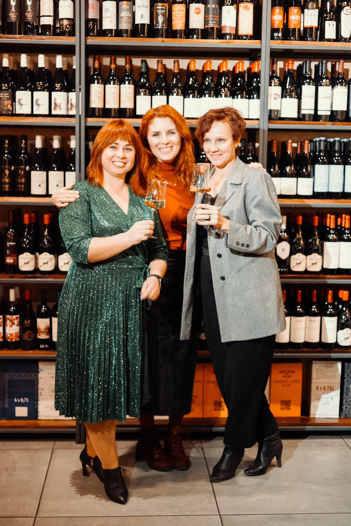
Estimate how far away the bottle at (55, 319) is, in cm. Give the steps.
Edges: (58, 288), (52, 349)
True span ≈ 31.3 cm
Span in the image = √((58 - 52)² + (349 - 288)²) = 61 px
Focal length ≈ 730 px
Distance = focal length · true span / span in the image = 730 · 31.3 / 61 = 374.6 cm
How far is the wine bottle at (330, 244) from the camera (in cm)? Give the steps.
Edges: (331, 214), (330, 274)
True span ≈ 31.1 cm
Span in the image = √((331 - 330)² + (274 - 214)²) = 60 px
Distance = focal length · true span / span in the image = 730 · 31.1 / 60 = 378.4 cm
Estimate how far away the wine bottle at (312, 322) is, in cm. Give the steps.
Edges: (314, 289), (312, 348)
True span ≈ 30.9 cm
Span in the image = √((314 - 312)² + (348 - 289)²) = 59 px
Distance = focal length · true span / span in the image = 730 · 30.9 / 59 = 382.3 cm
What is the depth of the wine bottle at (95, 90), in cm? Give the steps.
Edges: (96, 55), (96, 117)
True span ≈ 31.5 cm
Span in the image = 117 - 55 = 62 px
Distance = focal length · true span / span in the image = 730 · 31.5 / 62 = 370.9 cm
